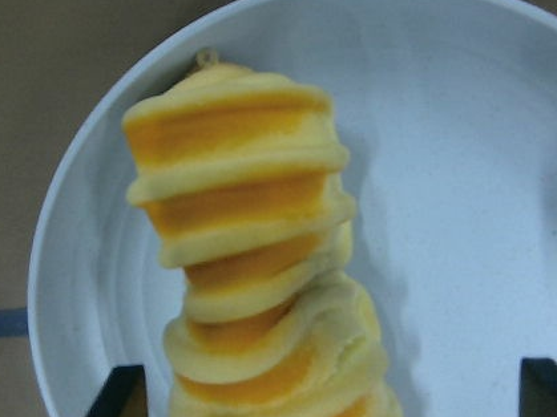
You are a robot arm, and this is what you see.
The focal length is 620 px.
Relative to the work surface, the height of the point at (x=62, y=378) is 0.025 metres.
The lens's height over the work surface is 0.195 metres.
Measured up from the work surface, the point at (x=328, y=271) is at 0.033 metres.
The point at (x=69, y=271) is 0.021 metres above the work surface.
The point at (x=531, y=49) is 0.019 metres above the work surface.
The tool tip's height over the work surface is 0.047 metres.
